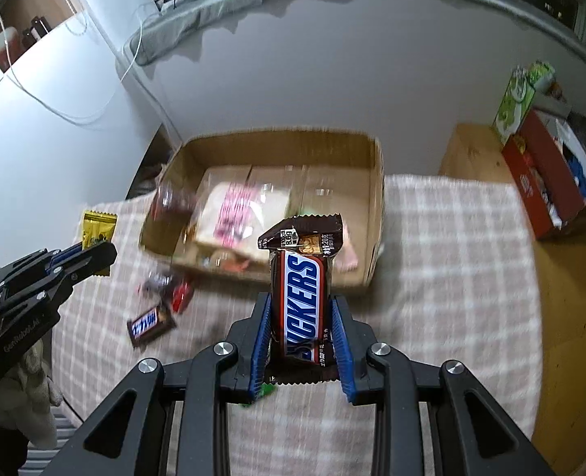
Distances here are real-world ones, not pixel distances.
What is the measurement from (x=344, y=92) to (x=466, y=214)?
506 mm

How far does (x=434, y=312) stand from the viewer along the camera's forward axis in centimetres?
21.7

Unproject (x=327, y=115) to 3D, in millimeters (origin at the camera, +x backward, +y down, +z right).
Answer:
(-672, -360, 100)

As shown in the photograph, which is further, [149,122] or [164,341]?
[149,122]

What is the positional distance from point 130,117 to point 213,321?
0.663m

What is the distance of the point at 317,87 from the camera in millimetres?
583

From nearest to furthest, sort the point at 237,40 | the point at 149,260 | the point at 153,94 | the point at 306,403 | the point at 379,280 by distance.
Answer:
the point at 306,403 → the point at 379,280 → the point at 149,260 → the point at 237,40 → the point at 153,94

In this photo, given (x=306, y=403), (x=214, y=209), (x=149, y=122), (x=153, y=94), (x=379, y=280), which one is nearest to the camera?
(x=306, y=403)

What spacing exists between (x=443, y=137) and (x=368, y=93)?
1.020 feet

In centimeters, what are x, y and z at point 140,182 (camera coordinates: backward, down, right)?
(-76.5, -19.7, -54.6)

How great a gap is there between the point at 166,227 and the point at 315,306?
25.9cm

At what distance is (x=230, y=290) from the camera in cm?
27.4

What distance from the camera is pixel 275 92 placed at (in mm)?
611

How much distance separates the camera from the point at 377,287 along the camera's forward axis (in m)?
0.241

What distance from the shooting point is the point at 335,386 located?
20.9 centimetres

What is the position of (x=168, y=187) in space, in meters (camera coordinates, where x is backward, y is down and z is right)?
(-0.276, -0.061, -0.152)

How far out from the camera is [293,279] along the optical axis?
108 mm

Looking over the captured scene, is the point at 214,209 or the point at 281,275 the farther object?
the point at 214,209

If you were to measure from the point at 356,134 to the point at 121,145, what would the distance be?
642 millimetres

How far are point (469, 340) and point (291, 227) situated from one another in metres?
0.225

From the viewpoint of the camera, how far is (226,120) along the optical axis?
2.337ft

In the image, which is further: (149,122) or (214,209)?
(149,122)

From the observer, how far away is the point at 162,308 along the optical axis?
0.872 ft
